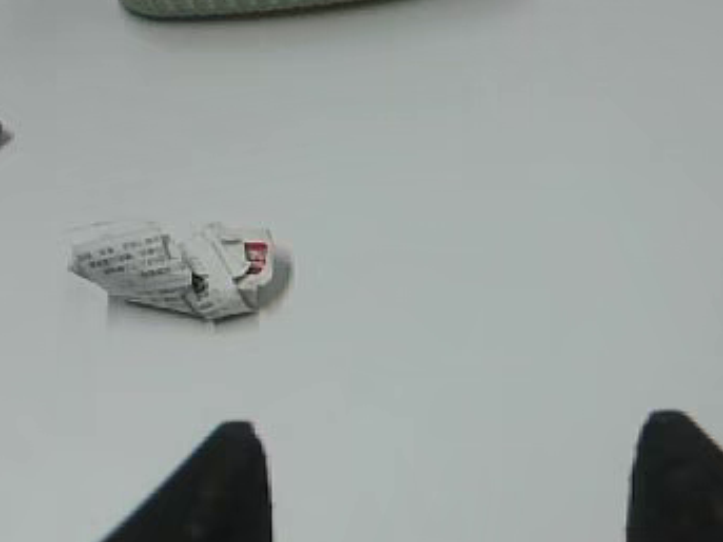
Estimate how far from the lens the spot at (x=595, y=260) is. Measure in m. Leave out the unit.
0.423
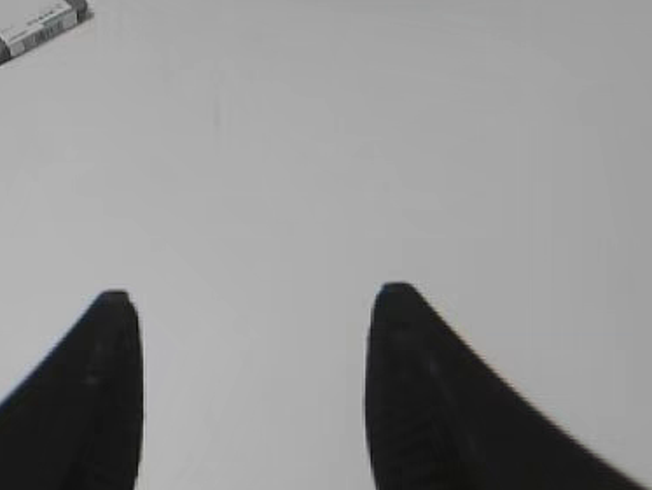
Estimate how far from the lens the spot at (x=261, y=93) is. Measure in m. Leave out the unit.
0.455
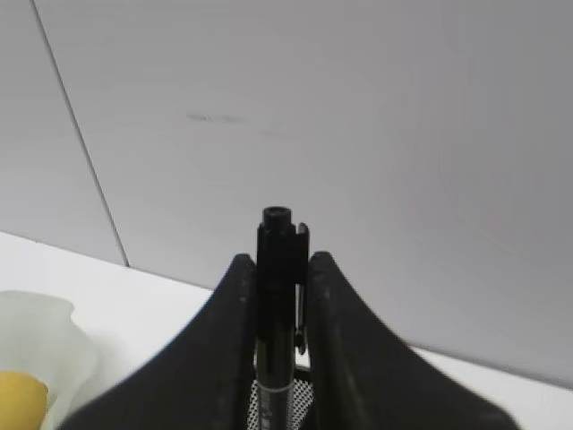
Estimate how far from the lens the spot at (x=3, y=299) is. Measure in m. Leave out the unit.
0.297
